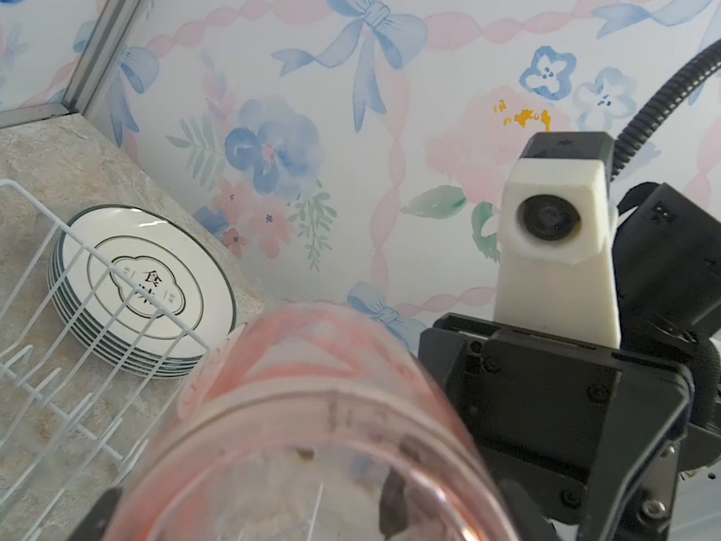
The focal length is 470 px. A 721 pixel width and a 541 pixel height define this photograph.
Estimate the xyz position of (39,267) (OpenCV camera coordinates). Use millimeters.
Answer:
(-324, -3, 440)

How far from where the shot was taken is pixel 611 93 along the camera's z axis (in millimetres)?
608

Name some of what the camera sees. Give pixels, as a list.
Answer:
- transparent pink plastic tumbler [314, 467]

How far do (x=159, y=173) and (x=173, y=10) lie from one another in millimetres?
230

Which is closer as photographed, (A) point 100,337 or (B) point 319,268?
(A) point 100,337

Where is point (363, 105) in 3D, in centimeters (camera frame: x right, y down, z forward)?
(0.0, -21.5, 65.0)

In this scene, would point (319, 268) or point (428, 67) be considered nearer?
point (428, 67)

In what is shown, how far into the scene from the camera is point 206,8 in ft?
2.04

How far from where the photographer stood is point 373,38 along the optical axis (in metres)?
0.61

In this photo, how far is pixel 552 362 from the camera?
20.4 cm

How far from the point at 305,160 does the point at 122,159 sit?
26.9 centimetres

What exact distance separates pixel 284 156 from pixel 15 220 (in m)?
0.36

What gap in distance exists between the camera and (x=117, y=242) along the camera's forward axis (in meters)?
0.50

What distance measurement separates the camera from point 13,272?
417mm

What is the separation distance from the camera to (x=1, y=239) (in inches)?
16.84

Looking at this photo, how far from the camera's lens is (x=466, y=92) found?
628 millimetres

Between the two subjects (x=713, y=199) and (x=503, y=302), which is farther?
(x=713, y=199)

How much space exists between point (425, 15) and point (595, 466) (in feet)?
1.85
